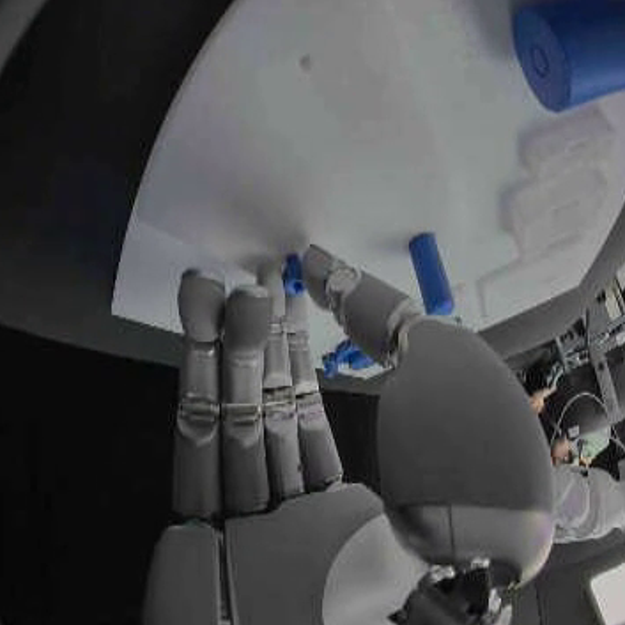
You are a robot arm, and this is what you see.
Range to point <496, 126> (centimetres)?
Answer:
8.0
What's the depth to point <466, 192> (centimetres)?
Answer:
11.4
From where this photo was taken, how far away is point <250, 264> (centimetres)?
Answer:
14.8
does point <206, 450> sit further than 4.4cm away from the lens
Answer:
Yep.
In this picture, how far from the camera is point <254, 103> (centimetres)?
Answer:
7.7
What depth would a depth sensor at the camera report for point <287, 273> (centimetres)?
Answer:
13.2
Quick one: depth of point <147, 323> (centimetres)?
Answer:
19.0
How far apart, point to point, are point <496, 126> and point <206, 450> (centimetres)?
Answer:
16.9
